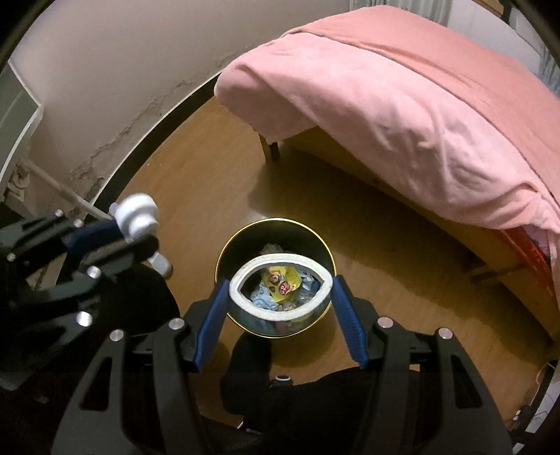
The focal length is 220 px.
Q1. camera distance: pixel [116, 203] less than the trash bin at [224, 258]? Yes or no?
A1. No

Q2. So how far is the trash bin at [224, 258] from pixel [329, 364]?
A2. 43.6 centimetres

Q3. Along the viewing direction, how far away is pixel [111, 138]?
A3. 64.9 centimetres

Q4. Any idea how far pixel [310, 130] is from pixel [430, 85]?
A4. 36.4 centimetres

